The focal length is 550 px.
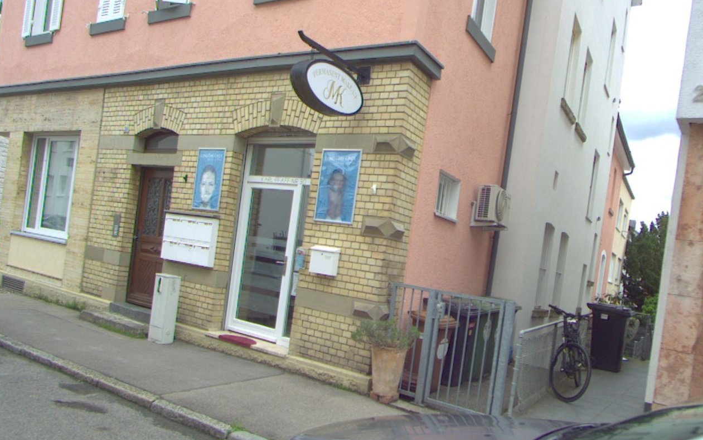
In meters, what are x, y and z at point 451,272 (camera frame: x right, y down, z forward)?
(1.46, 0.73, 7.88)

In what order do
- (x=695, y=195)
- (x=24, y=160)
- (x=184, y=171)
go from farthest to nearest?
(x=24, y=160)
(x=184, y=171)
(x=695, y=195)

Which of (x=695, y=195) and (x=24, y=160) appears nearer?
(x=695, y=195)

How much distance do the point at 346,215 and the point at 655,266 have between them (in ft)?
98.7

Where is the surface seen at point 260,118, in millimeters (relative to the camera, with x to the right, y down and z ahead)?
(-1217, -1313, 7878)

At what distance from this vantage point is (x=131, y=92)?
32.6 feet

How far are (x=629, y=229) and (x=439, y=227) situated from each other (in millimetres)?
29522

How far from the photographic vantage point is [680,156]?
181 inches

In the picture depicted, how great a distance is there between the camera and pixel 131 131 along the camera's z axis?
9.76 m

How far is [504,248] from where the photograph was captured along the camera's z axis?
9.30 metres

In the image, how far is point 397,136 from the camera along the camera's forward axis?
640 centimetres

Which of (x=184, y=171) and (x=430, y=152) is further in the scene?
(x=184, y=171)

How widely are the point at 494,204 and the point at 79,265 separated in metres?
7.34

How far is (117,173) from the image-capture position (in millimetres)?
9967

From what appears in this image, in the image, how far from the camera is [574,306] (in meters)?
13.3

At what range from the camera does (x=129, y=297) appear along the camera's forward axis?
966 centimetres

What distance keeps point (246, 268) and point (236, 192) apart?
107 cm

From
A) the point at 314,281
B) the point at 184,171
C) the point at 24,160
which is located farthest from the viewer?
the point at 24,160

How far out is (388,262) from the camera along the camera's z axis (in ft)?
20.7

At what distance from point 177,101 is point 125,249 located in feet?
8.28

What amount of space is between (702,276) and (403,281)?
10.9 feet

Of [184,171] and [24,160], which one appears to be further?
[24,160]

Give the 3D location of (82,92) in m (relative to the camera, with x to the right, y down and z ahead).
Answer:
(-4.86, -2.18, 11.00)
